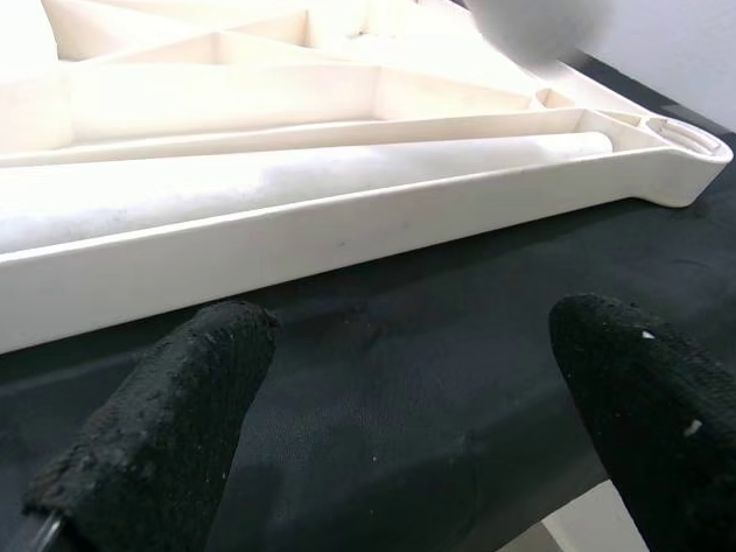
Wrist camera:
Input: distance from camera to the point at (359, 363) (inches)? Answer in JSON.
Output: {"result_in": 6.7}
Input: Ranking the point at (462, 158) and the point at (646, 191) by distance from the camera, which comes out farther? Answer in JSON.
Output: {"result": "point at (646, 191)"}
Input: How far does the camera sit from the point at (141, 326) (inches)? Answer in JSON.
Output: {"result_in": 5.9}
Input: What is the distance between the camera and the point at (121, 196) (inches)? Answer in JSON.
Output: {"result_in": 5.6}
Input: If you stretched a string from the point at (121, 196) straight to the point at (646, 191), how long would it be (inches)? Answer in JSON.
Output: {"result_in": 10.8}
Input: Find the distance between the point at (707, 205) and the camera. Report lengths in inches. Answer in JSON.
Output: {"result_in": 11.7}
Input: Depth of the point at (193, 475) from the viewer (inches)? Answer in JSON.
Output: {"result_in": 2.6}
